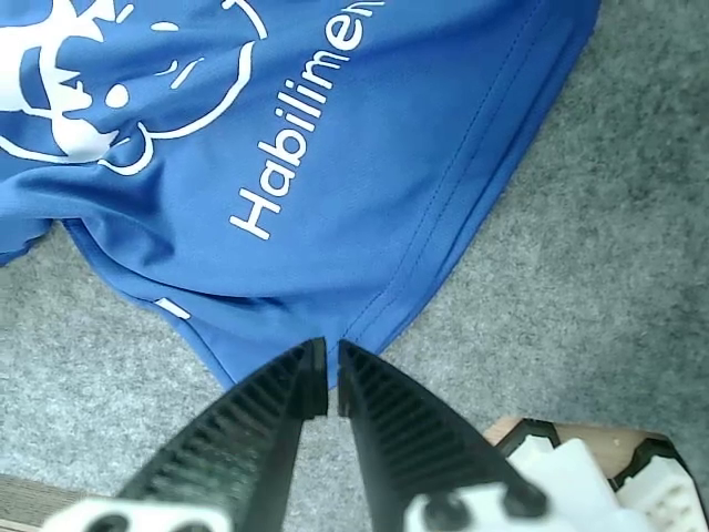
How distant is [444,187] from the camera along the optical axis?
209 millimetres

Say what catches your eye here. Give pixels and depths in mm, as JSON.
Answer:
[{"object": "blue shirt", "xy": [331, 166], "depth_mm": 214}]

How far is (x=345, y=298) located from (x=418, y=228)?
0.046 m

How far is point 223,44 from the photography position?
8.17 inches

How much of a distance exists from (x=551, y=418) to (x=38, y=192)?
238 millimetres

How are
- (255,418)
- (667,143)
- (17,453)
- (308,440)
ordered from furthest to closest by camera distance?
(17,453)
(308,440)
(667,143)
(255,418)

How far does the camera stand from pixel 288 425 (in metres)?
0.105

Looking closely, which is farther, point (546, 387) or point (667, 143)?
point (546, 387)

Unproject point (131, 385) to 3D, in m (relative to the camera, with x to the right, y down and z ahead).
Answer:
(-0.113, 0.060, 0.256)

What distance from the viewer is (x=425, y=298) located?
221 millimetres

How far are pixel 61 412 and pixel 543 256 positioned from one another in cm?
25.4

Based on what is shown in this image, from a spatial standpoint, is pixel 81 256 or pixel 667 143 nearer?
pixel 667 143

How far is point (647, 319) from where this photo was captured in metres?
0.213

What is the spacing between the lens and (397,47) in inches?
7.65

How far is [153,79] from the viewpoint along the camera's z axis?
0.211 m

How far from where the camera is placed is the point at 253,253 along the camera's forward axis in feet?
0.747

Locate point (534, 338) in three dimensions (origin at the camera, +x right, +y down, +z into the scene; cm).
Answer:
(8.0, 3.1, 22.0)

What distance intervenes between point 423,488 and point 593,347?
0.546 feet
